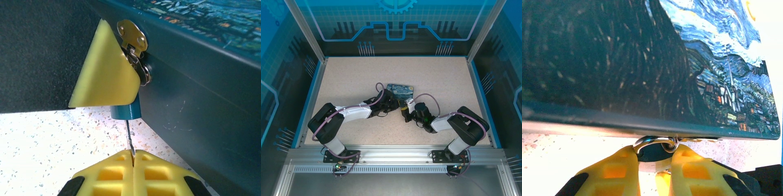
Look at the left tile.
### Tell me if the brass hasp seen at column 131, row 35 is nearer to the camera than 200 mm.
yes

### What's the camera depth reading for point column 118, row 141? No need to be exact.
149 mm

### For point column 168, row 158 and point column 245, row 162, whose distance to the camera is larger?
point column 168, row 158

